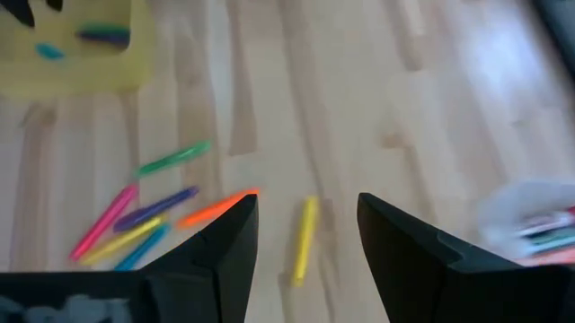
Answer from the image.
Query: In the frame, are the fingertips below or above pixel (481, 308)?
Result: In the frame, the fingertips are above pixel (481, 308).
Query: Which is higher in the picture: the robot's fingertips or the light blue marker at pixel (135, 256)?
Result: The robot's fingertips are higher in the picture.
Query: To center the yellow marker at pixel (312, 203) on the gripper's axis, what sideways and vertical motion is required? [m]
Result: To center the yellow marker at pixel (312, 203) on the tool axis, the gripper moves 0.017 m to the right and 0.096 m down.
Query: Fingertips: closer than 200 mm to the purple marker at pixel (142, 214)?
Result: No
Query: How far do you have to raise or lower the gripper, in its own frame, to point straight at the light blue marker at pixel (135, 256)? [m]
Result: The gripper's vertical error to the light blue marker at pixel (135, 256), expressed in its own frame, is 0.132 m down.
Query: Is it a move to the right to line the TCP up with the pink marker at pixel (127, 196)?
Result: No
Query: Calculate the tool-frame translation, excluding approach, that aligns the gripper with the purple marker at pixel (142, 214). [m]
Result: The sideways and vertical offset from the gripper's axis to the purple marker at pixel (142, 214) is 0.156 m to the left and 0.100 m down.
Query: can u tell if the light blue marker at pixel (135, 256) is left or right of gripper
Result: From the hand's current position, the light blue marker at pixel (135, 256) is to the left.
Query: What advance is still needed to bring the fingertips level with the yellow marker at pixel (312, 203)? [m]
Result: Along where the gripper points, the separation between its tips and the yellow marker at pixel (312, 203) is 0.179 m.
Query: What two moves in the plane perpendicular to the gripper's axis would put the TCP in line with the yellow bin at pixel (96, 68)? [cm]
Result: The sideways and vertical offset from the gripper's axis to the yellow bin at pixel (96, 68) is 20.5 cm to the left and 3.9 cm up.
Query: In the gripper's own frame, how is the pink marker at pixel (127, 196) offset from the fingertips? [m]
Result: Measured from the fingertips in the gripper frame, the pink marker at pixel (127, 196) lies 0.176 m to the left, 0.086 m down and 0.175 m forward.
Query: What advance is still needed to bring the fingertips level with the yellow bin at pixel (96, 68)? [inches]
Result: Ignoring sideways offset, the yellow bin at pixel (96, 68) is ahead of the fingertips along the approach axis by 8.5 in.
